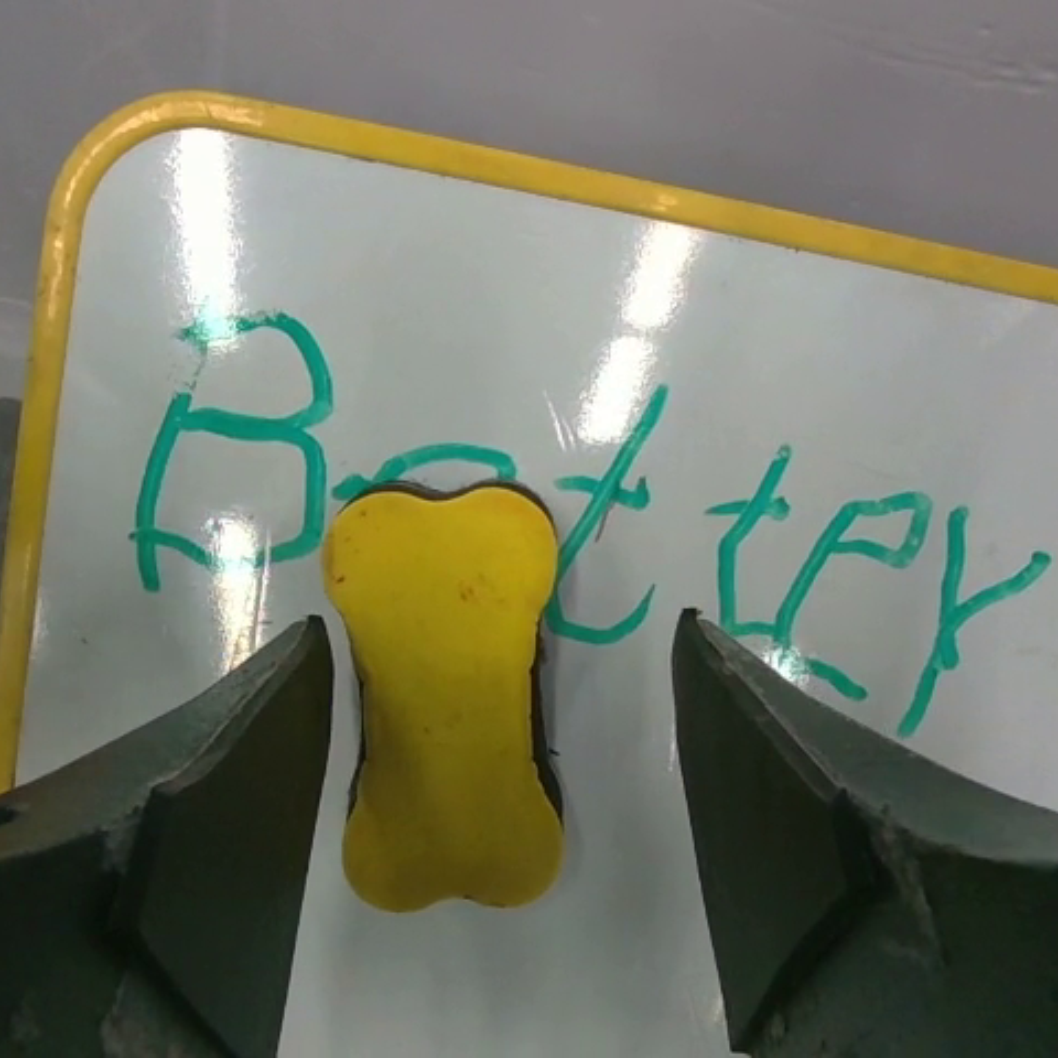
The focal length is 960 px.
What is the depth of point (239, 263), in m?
0.163
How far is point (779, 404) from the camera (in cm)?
17.2
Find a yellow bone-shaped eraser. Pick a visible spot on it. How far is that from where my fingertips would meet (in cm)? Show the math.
Where the fingertips would meet: pixel (503, 640), depth ≈ 15.0 cm
Yellow bone-shaped eraser: pixel (448, 684), depth ≈ 15.8 cm
Forward = object depth − fingertip depth = 15.8 − 15.0 = 0.8 cm
Right of the fingertips ≈ -0.9 cm
Down from the fingertips ≈ 0.8 cm
Distance = √(forward² + right² + down²) = √(0.8² + (-0.9)² + 0.8²) = 1.4 cm
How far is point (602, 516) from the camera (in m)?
0.174
